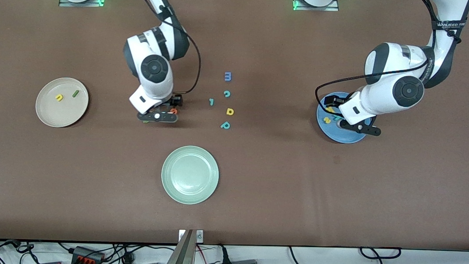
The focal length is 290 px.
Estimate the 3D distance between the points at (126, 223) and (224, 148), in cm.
42.7
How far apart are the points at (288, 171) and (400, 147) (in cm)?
42.7
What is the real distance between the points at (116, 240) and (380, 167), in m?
0.958
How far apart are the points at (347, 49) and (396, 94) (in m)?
0.592
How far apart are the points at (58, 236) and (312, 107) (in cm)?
101.7
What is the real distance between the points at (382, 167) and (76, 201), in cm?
108.7
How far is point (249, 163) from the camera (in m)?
1.044
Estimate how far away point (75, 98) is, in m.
1.119
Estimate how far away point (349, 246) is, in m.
0.954
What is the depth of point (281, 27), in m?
1.228
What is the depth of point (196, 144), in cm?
106.3
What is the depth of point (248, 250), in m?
0.957
